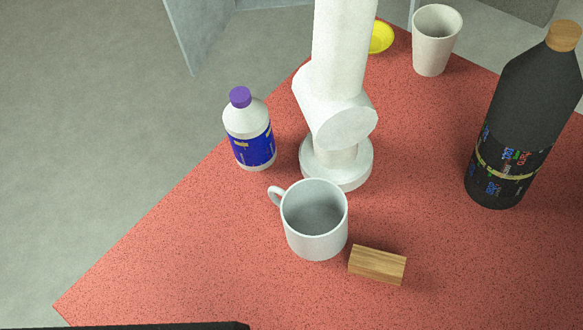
Looking at this photo, what's the depth of pixel (575, 37)? Answer in mm. Tell me briefly.

Looks like 519 mm.

Looking at this photo, would you say the block near (376, 265) is nearer to the camera than the cup near (432, 48)? (yes/no)

yes

How much is the distance from pixel (575, 37) to pixel (35, 164)? Answer in mm. Tell me briefly.

~1965 mm

depth from camera for the mug near (313, 217)
Answer in mm. Tell me briefly.

Approximately 783 mm.

The bottle near (525, 118) — depth? Answer in mm. Tell me briefly.

588 mm.

Estimate the camera's range to pixel (507, 273). Answer in mm. Tell me briefly.

716 mm from the camera.

Okay, pixel (552, 143) versus pixel (35, 164): which one's closer to the camera? Tell me briefly.

Pretty sure it's pixel (552, 143).

Could you tell me how far apart the mug near (313, 217) and the cup near (432, 48) really are? Answer in mm. Tell me briefly.

Around 331 mm.

